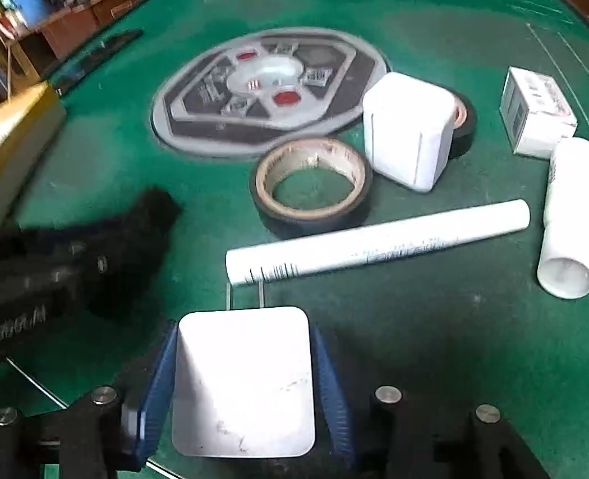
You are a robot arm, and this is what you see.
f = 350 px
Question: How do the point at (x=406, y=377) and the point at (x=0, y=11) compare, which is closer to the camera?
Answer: The point at (x=406, y=377)

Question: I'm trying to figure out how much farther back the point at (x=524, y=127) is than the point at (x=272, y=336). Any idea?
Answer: 4.5 cm

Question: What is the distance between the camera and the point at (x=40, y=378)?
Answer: 13.4 cm

